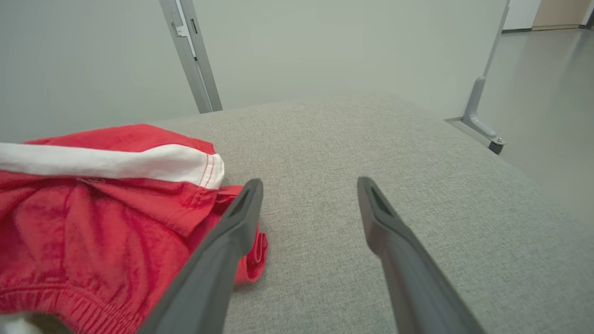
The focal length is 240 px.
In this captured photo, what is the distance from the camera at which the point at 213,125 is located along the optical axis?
1.286 ft

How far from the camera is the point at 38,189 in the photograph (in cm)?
15.6

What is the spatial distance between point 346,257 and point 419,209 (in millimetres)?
92

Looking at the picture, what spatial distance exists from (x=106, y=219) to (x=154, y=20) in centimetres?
65.1

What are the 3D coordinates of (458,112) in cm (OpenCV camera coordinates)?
(67.4, -22.6, 96.1)

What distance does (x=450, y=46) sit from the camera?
0.79 metres

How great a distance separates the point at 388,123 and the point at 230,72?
0.54 meters

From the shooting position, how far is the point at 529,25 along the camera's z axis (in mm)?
2689

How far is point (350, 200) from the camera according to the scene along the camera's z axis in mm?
240

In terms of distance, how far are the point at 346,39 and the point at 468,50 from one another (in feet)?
1.51

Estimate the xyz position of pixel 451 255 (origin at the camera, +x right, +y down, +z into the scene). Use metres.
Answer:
(0.128, 0.074, 0.192)

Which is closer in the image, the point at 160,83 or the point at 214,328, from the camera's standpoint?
the point at 214,328

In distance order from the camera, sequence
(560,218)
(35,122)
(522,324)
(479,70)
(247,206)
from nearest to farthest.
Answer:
(247,206), (522,324), (560,218), (35,122), (479,70)

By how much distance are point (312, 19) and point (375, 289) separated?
0.72 metres

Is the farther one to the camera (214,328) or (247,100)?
(247,100)

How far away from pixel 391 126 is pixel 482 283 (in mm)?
238

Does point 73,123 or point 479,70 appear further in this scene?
point 479,70

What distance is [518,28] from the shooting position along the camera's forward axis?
8.862ft

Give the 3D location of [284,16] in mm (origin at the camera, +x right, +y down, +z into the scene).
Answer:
(-36, -427, 662)

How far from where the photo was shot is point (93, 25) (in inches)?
22.70

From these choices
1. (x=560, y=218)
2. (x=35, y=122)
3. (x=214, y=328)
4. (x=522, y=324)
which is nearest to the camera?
(x=214, y=328)

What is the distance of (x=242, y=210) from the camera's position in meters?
0.09

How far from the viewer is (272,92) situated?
2.557 ft
